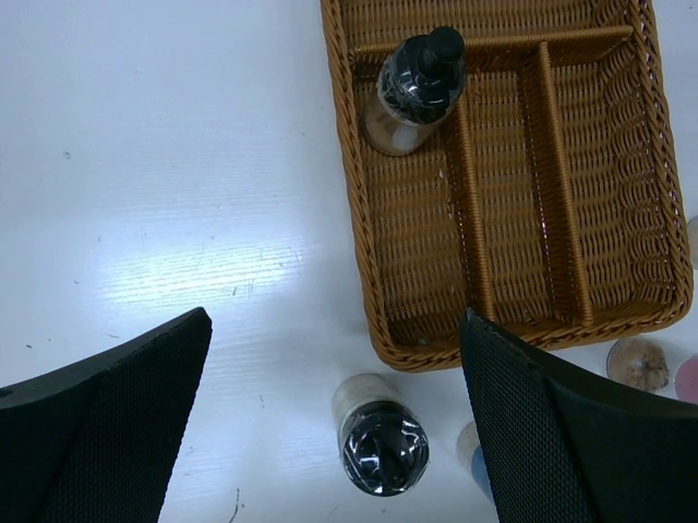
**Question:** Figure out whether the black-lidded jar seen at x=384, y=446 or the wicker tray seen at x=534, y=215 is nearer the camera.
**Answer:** black-lidded jar

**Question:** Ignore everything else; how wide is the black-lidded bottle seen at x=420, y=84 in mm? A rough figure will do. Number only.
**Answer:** 58

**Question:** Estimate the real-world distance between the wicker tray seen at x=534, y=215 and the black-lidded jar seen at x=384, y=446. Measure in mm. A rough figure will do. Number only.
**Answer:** 265

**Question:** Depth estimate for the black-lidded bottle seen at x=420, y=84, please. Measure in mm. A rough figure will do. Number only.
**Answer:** 293

